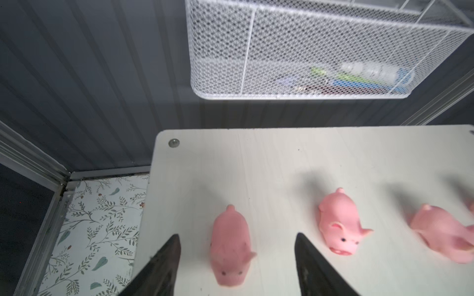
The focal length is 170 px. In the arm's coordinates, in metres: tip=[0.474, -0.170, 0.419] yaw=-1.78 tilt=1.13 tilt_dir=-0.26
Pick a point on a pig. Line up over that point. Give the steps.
Pig: pixel (343, 232)
Going straight down, the gripper lands at: (232, 250)
Error right in the picture ~ 0.090 m
Error up in the picture ~ 0.014 m
Picture right, in the arm's axes = (cos(yaw), sin(yaw)) = (cos(-1.78), sin(-1.78)) = (-0.208, -0.978)
Picture up, in the arm's axes = (-sin(yaw), cos(yaw)) = (0.978, -0.208)
Move = error right * picture right + error up * picture up = 0.090 * (-0.208, -0.978) + 0.014 * (0.978, -0.208) = (-0.005, -0.091) m
Goal = tip + move = (0.474, -0.170) + (-0.005, -0.091) = (0.469, -0.261) m
Length of the move = sqrt((-0.005)**2 + (-0.091)**2) = 0.091 m
Lined up before moving (within 0.02 m)? 0.091 >= 0.02, so no
